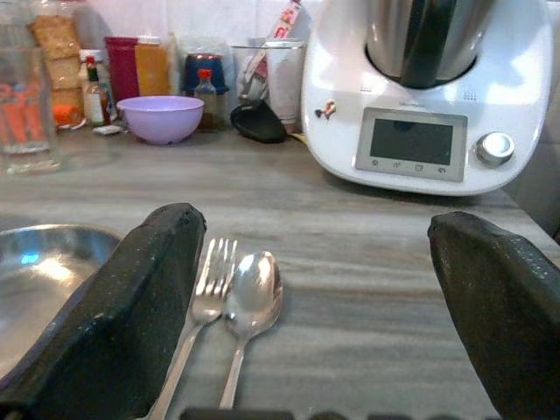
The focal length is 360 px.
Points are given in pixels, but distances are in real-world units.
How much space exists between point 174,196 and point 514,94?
417mm

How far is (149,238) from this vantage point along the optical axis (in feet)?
0.25

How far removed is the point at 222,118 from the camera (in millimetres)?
705

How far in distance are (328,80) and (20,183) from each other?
406 mm

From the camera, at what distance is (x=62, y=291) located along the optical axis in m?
0.24

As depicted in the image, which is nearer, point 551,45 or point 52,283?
point 52,283

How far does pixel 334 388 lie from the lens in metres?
0.19

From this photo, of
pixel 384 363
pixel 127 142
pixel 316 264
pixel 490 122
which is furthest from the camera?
pixel 127 142

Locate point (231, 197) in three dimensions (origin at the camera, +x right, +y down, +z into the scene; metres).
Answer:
(-0.055, -0.008, 0.412)

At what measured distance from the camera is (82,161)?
0.50 m

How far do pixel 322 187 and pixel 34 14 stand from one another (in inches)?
25.54

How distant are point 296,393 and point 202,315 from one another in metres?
0.08

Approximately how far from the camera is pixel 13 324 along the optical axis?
0.22 meters

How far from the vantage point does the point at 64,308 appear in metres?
0.06

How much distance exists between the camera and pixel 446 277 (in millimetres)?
92

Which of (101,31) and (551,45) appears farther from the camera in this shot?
(101,31)

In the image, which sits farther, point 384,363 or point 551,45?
point 551,45

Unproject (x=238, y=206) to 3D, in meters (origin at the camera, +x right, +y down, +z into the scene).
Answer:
(-0.045, 0.003, 0.389)

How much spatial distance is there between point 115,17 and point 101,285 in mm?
837

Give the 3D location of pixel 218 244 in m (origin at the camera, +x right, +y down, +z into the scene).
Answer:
(-0.051, 0.033, 0.295)

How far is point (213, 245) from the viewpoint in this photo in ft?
0.96

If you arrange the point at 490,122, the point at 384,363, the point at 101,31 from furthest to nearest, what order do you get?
1. the point at 101,31
2. the point at 490,122
3. the point at 384,363

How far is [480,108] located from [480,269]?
0.41 metres
